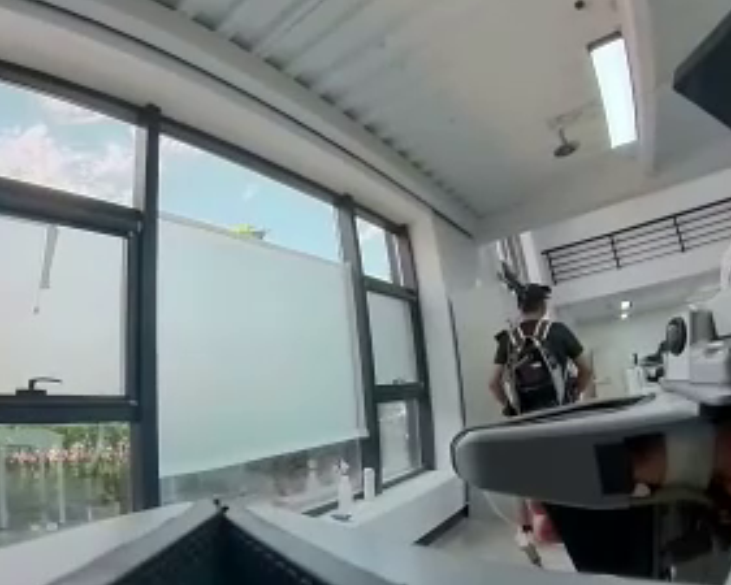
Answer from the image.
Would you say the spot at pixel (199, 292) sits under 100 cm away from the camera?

no

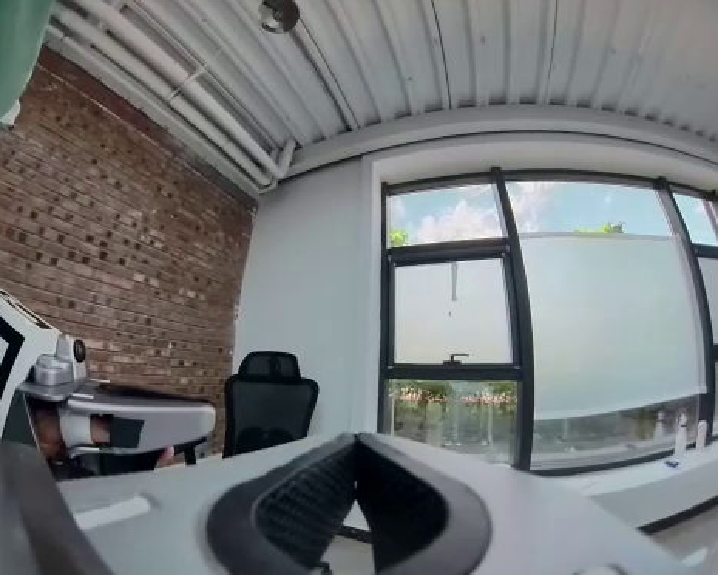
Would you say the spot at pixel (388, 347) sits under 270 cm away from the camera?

yes

